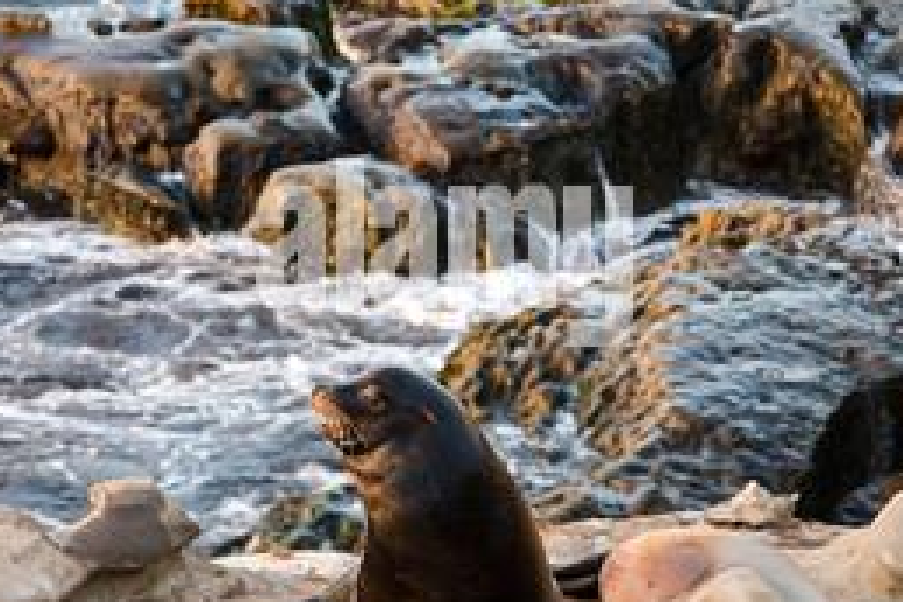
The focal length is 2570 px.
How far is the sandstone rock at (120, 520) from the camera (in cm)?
690.6
